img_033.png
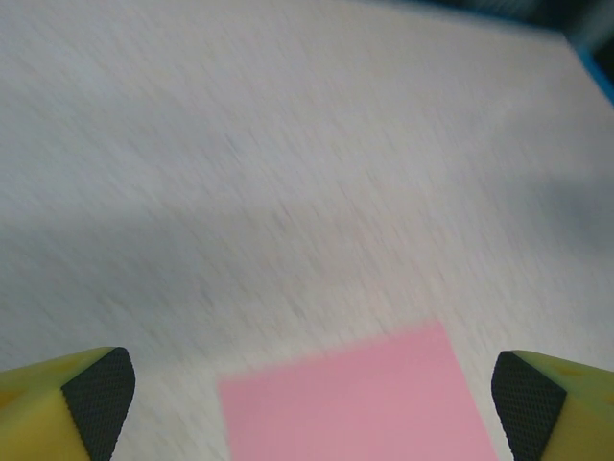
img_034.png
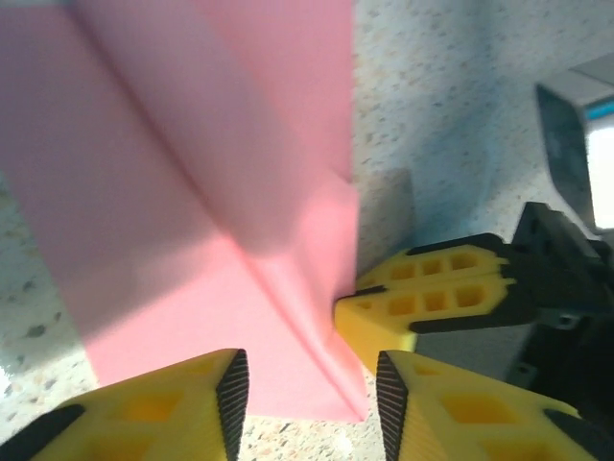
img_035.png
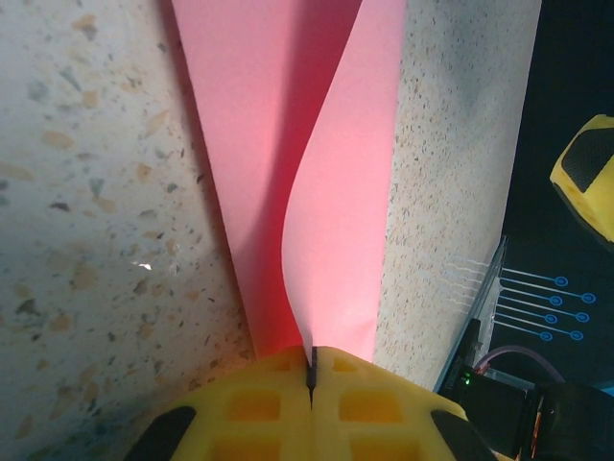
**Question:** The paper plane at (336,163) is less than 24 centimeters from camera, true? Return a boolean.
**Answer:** true

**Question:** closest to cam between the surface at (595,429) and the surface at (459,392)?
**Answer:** surface at (595,429)

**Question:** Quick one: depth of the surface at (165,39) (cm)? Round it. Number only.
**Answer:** 6

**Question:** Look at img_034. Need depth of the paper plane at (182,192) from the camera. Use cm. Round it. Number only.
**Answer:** 10

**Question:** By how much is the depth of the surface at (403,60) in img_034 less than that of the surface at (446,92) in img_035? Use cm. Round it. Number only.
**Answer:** 5

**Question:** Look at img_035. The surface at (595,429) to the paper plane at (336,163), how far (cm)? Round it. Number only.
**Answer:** 34

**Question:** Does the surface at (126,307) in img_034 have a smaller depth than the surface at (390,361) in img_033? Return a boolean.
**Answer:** true

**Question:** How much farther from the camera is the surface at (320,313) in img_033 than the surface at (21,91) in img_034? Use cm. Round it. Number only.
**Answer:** 21

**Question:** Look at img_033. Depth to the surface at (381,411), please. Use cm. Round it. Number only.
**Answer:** 26

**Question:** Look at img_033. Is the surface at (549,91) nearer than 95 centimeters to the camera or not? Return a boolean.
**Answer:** true

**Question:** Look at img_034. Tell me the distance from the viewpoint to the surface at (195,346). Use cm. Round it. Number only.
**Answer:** 12

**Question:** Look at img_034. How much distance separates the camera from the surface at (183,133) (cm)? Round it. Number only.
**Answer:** 10

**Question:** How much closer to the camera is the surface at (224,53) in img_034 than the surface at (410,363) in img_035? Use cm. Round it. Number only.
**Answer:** 14

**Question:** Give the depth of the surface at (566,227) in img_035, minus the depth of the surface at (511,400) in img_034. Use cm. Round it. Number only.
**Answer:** 49

